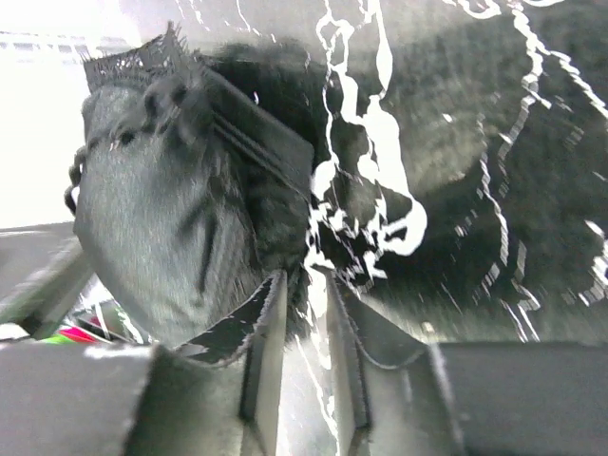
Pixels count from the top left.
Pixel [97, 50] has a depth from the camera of 226 millimeters.
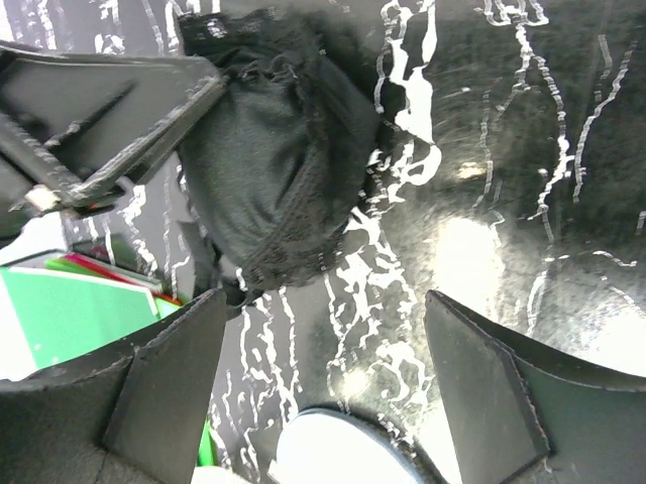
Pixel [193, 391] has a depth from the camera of 114 millimeters.
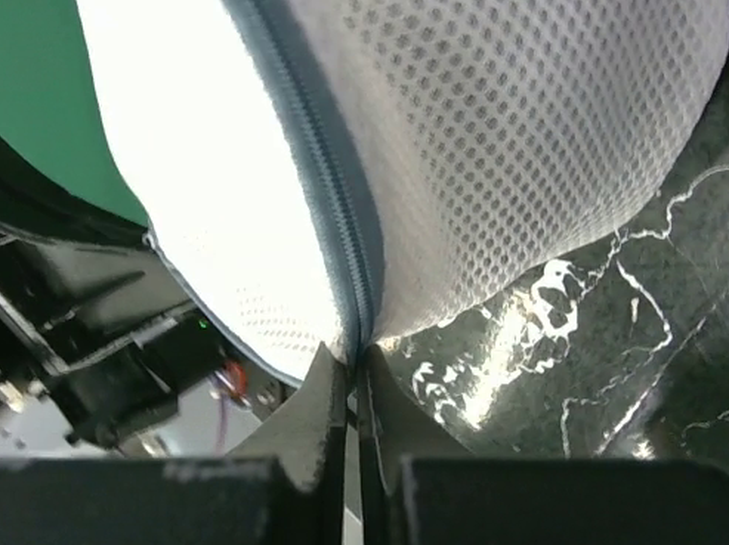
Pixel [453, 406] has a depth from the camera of 354 millimeters.
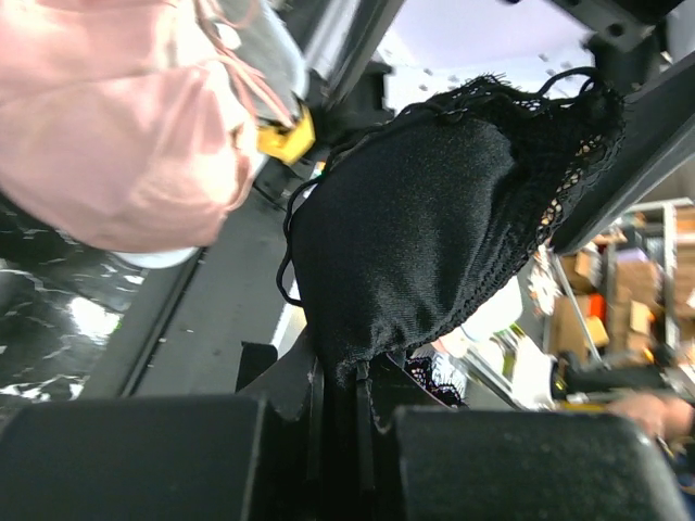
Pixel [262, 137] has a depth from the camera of 353 millimeters.
